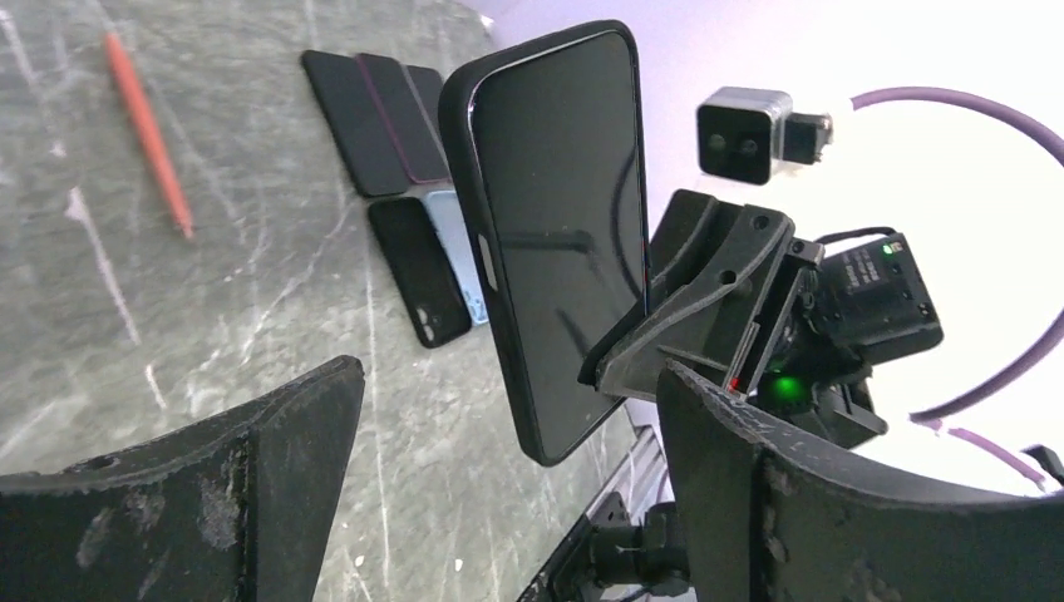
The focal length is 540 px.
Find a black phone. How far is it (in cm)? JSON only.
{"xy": [415, 256], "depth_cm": 53.9}
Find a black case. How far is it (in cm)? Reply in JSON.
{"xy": [459, 87], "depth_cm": 13.9}
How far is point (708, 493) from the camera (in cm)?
10.5
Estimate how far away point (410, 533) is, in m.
0.446
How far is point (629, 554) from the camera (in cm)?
60.1
